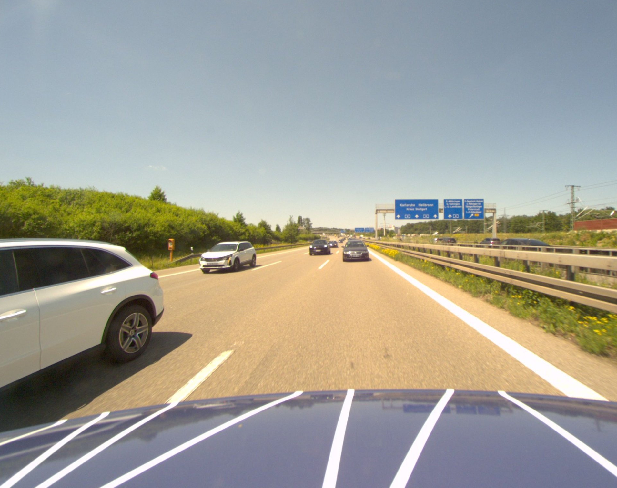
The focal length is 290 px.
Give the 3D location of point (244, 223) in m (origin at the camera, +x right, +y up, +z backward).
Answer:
(-12.56, 4.30, -63.88)

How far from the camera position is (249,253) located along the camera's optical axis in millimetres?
18459

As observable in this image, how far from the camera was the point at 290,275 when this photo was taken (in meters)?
14.4

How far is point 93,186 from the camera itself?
37.7 meters

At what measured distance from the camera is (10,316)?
10.1 ft

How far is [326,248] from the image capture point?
29660 mm

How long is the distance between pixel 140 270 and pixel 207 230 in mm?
42653

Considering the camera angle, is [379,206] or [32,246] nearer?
[32,246]

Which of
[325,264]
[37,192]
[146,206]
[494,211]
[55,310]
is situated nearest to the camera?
[55,310]

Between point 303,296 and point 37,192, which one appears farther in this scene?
point 37,192

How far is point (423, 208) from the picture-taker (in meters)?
56.9

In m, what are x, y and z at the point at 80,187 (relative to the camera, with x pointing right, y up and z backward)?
(-22.93, 5.80, -34.27)

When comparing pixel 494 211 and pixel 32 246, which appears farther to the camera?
pixel 494 211

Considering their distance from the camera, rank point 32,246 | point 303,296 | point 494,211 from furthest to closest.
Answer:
point 494,211 > point 32,246 > point 303,296

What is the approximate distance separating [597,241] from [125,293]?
52.0 m

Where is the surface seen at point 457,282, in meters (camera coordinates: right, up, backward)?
(4.79, -1.24, -8.76)

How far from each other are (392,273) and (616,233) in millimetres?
42088

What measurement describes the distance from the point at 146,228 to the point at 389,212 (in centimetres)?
4216

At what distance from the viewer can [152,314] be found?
188 inches

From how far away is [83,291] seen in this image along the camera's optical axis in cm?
442

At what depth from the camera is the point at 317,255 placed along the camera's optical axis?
30.0m

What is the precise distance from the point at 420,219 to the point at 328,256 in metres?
36.7

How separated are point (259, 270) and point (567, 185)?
71226mm
